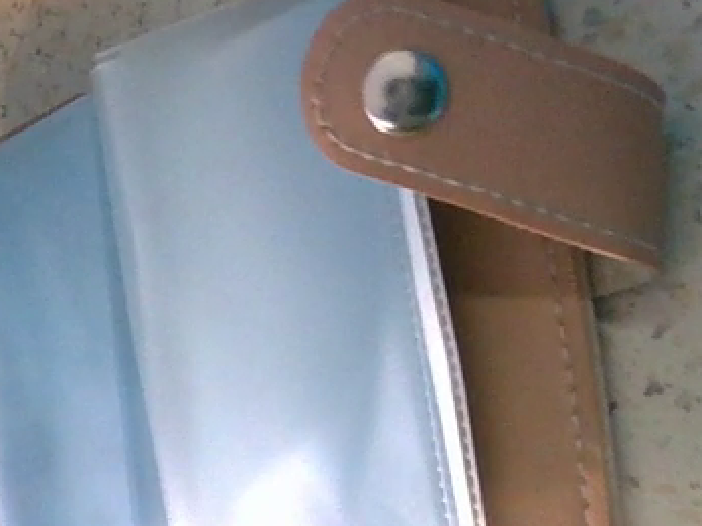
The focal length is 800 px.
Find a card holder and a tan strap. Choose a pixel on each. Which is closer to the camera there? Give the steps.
Card holder: pixel (383, 355), depth ≈ 11.4 cm
Tan strap: pixel (545, 144), depth ≈ 9.1 cm
Compare the depths: 9.1 < 11.4
Answer: tan strap
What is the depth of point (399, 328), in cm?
11.2
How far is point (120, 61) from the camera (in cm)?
15.0
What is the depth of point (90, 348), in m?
0.163
